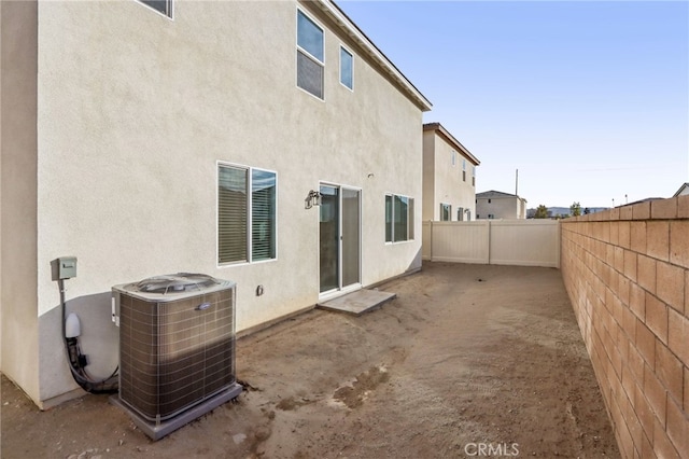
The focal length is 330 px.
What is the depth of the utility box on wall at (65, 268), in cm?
290.0
